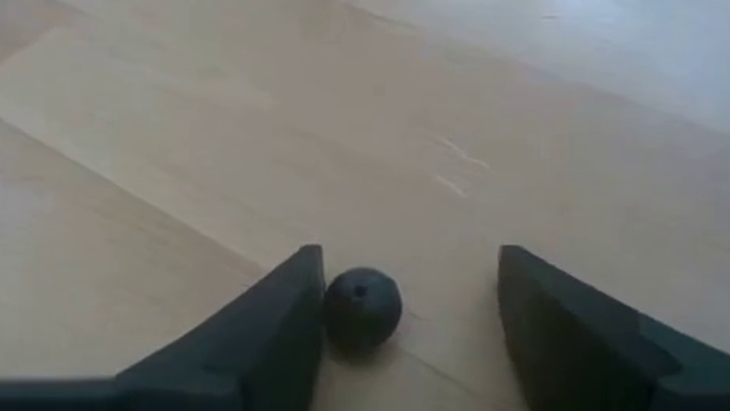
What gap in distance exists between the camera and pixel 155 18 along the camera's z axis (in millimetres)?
146

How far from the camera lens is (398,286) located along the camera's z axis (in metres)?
0.101

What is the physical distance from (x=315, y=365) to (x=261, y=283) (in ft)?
0.060

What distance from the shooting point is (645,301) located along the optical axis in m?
0.096

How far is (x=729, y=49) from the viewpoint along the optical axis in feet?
0.442

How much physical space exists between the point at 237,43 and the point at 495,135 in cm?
7.3

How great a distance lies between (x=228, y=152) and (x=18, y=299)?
5.3 centimetres

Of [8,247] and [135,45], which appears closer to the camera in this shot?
[8,247]

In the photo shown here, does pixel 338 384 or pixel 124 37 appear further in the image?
pixel 124 37

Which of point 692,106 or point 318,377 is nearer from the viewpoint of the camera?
point 318,377

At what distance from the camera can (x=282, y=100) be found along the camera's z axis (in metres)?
0.127

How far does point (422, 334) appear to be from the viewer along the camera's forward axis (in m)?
0.096

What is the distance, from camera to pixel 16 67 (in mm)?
144

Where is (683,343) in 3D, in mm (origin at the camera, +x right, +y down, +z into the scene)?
(41, 18, 66)

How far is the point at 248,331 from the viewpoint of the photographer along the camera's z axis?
6.8 cm

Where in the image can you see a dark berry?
[361, 307]

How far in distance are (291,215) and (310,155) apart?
0.054 feet

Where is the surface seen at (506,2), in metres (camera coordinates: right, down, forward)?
(0.042, -0.060, 0.149)
